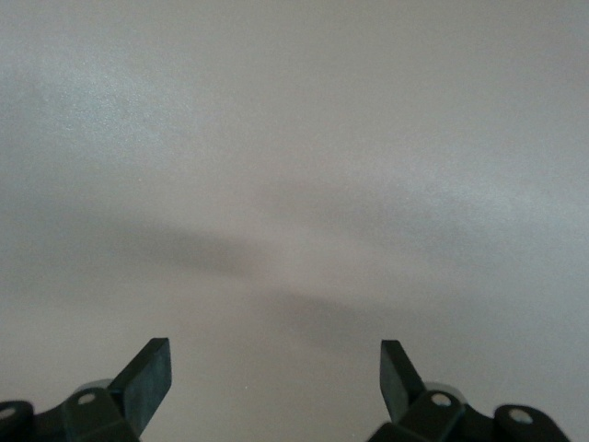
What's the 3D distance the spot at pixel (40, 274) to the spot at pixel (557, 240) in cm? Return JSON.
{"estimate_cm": 37.9}

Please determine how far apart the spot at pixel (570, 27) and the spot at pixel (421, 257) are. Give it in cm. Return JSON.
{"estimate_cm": 18.7}

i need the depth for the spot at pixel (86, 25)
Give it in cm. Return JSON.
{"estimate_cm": 22.3}

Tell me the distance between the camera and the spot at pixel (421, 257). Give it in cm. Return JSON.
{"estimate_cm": 26.4}

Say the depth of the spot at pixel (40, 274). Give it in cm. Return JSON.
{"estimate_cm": 24.8}

